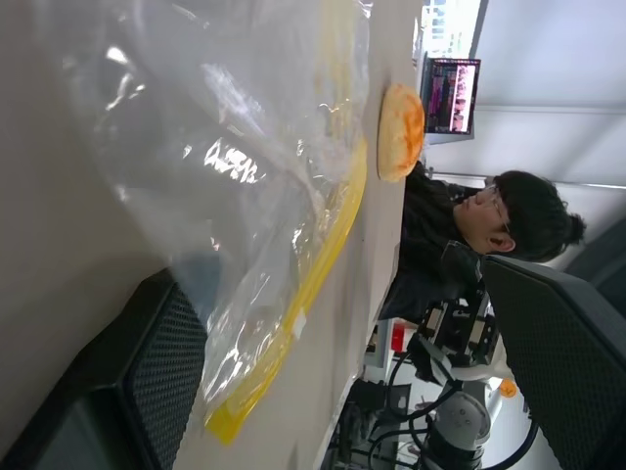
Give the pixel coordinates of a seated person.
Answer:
(469, 236)

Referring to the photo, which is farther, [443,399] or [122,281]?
[443,399]

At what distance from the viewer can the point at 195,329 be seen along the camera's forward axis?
0.084m

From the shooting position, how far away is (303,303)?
0.153m

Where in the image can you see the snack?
(402, 130)

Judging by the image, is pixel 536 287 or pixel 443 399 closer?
pixel 536 287

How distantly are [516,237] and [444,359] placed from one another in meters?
0.699

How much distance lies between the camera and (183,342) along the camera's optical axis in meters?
0.078

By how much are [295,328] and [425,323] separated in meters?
0.214

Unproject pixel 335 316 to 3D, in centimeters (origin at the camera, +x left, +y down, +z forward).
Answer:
(-1.6, 5.5, 26.7)

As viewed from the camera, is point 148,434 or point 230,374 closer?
point 148,434

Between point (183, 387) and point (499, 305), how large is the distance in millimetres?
73

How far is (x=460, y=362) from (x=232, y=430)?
0.861 ft

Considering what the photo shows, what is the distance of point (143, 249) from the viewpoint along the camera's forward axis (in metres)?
0.075

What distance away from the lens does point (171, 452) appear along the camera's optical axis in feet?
0.227

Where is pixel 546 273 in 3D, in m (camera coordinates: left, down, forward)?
(-0.047, 0.007, 0.076)

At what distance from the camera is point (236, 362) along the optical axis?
0.108m

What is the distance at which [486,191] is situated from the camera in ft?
3.074

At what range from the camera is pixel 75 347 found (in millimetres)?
62
